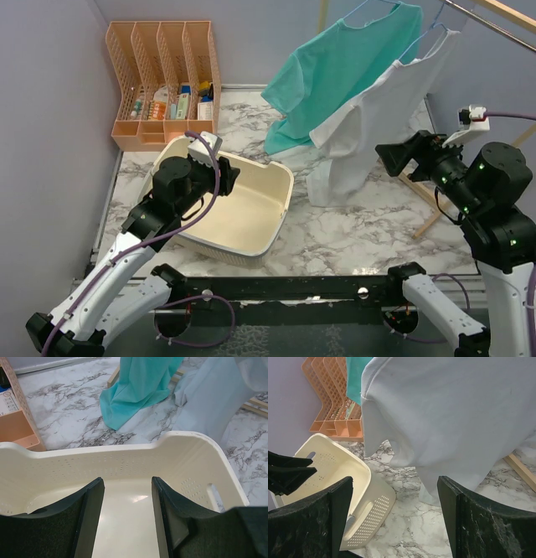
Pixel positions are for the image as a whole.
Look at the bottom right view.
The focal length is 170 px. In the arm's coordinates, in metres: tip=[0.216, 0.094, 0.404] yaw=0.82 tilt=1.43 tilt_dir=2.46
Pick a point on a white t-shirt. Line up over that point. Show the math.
White t-shirt: pixel (448, 411)
Spot straight below the gripper: (453, 529)
Offset right in the image: about 0.056 m, ignoring height (the point only appears left of the landing spot because of the viewpoint)
Offset up in the image: about 0.129 m
Image right, in the arm's axes = (cos(yaw), sin(yaw)) = (cos(0.82), sin(0.82)) = (0.682, 0.731)
Image up, in the arm's axes = (-sin(yaw), cos(yaw)) = (-0.731, 0.682)
Move = offset right * image right + offset up * image up = 0.056 * (0.682, 0.731) + 0.129 * (-0.731, 0.682) = (-0.056, 0.129) m
Target = tip + move = (0.216, 0.094) + (-0.056, 0.129) = (0.160, 0.223) m
Length of the move = sqrt((-0.056)^2 + 0.129^2) = 0.141 m
Already lined up (within 0.02 m)? 0.141 >= 0.02, so no
